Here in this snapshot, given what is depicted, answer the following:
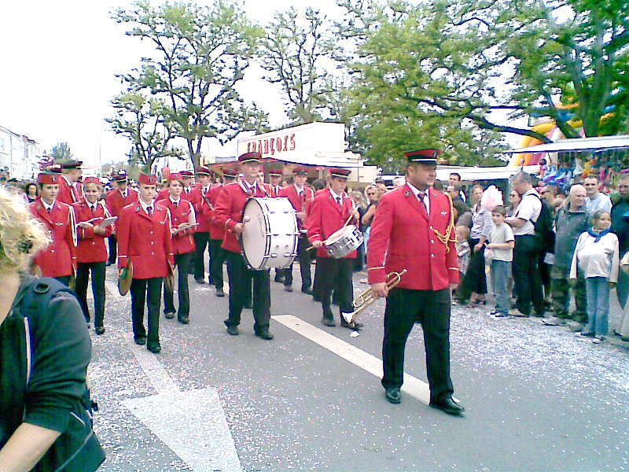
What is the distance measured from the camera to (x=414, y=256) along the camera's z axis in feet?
14.6

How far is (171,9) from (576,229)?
99.5 feet

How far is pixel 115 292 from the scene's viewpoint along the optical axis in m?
8.98

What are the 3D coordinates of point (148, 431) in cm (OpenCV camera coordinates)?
(-115, 136, 393)

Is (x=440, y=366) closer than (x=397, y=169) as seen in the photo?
Yes

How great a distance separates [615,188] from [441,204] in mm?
8237

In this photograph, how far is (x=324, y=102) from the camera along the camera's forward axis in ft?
132

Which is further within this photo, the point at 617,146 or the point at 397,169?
the point at 397,169

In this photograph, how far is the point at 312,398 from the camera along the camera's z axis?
452 centimetres

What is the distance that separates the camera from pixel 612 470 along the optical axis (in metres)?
3.49

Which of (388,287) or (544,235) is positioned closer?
(388,287)

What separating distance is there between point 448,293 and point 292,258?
2.14 m

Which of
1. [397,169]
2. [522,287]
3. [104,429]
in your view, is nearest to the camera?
[104,429]

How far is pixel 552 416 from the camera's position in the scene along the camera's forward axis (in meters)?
4.26

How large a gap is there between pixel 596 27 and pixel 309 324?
49.0 ft

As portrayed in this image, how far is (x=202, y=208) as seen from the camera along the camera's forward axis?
1004 centimetres

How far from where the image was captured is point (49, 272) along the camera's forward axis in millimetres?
5707

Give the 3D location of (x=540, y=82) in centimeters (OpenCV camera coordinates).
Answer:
(723, -492, 1809)

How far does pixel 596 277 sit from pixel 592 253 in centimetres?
27

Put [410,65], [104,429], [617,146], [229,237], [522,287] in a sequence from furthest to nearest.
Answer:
[410,65]
[617,146]
[522,287]
[229,237]
[104,429]

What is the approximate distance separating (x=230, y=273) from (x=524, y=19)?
15.6 meters

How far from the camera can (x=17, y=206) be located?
61.8 inches

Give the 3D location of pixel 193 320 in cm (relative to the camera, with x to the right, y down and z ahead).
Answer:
(-153, 107, 713)
